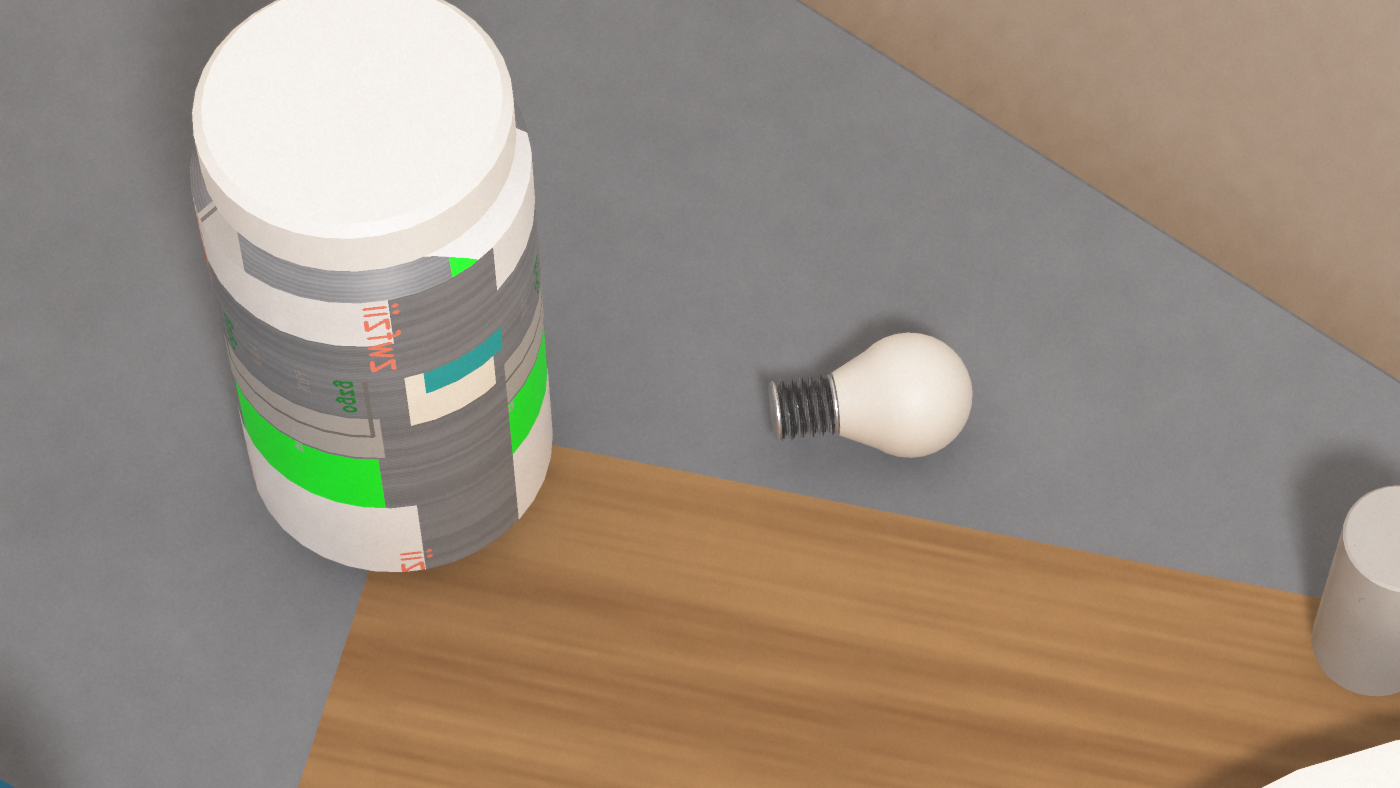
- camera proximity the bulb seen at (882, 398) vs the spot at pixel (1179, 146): bulb seen at (882, 398)
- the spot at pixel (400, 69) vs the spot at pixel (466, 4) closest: spot at pixel (400, 69)
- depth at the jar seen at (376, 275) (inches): 26.7
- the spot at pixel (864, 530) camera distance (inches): 30.7
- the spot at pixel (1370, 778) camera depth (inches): 28.4
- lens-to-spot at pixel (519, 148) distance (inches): 27.4
